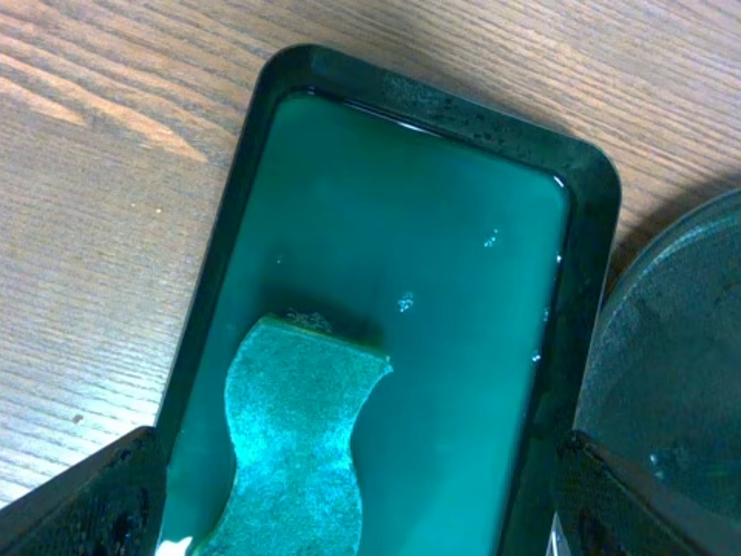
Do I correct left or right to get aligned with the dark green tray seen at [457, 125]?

Right for the dark green tray seen at [457, 125].

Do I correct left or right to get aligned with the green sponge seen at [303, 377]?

Left for the green sponge seen at [303, 377].

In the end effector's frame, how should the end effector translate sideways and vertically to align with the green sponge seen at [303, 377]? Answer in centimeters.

It's 2.5 cm left and 6.8 cm down in the gripper's frame.

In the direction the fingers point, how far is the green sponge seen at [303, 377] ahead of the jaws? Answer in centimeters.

Approximately 11.4 cm.

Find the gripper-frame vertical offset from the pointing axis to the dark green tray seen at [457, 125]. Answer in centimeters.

Go 2.9 cm up.

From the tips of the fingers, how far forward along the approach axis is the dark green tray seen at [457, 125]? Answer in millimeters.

That'd be 199 mm.

